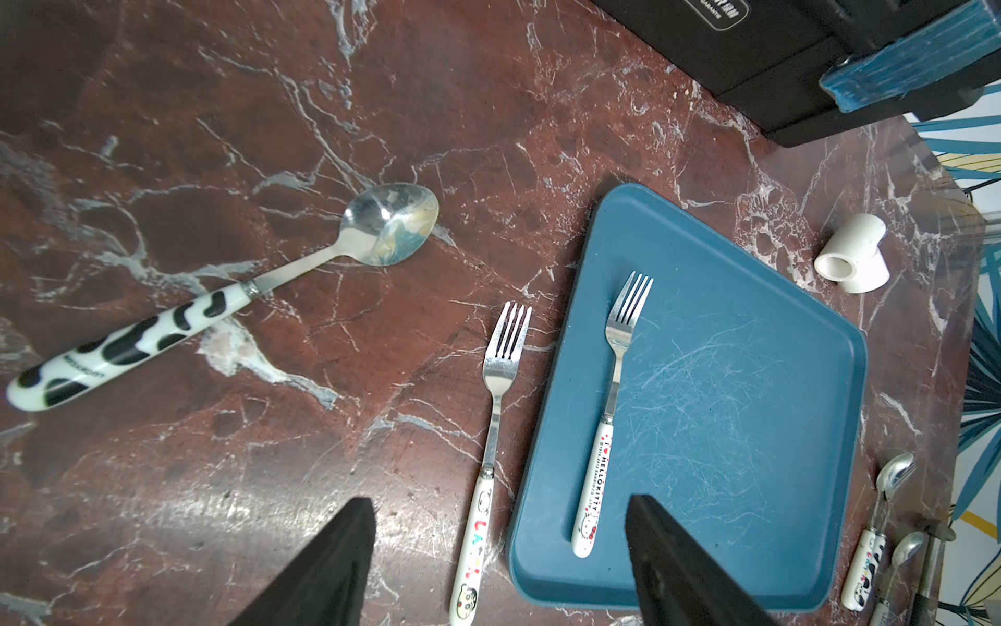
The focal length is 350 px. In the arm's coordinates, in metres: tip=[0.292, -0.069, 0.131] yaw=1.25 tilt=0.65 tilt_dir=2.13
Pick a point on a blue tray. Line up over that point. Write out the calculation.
Blue tray: at (745, 368)
Where the gripper would land: (410, 409)
Gap right in the picture ≈ 0.285 m
Gap up in the picture ≈ 0.007 m
Picture right, in the arm's axes = (cos(yaw), sin(yaw)) = (cos(1.25), sin(1.25)) = (0.315, 0.949)
Picture up, in the arm's axes = (-sin(yaw), cos(yaw)) = (-0.949, 0.315)
Move = gap right · picture right + gap up · picture up = 0.285 · (0.315, 0.949) + 0.007 · (-0.949, 0.315) = (0.083, 0.273) m
Target = tip + move = (0.292, -0.069) + (0.083, 0.273) = (0.375, 0.204) m
Distance to move = √(0.083² + 0.273²) = 0.285 m
Lined up already (within 0.02 m)? 0.285 ≥ 0.02, so no
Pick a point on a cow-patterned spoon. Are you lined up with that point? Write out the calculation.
Cow-patterned spoon: at (387, 223)
Where the gripper would land: (410, 409)
Gap right in the picture ≈ -0.018 m
Gap up in the picture ≈ 0.091 m
Picture right, in the arm's axes = (cos(yaw), sin(yaw)) = (cos(1.25), sin(1.25)) = (0.315, 0.949)
Picture up, in the arm's axes = (-sin(yaw), cos(yaw)) = (-0.949, 0.315)
Move = gap right · picture right + gap up · picture up = -0.018 · (0.315, 0.949) + 0.091 · (-0.949, 0.315) = (-0.092, 0.012) m
Target = tip + move = (0.292, -0.069) + (-0.092, 0.012) = (0.200, -0.057) m
Distance to move = √((-0.092)² + 0.012²) = 0.093 m
Lined up (within 0.02 m)? 0.093 ≥ 0.02, so no
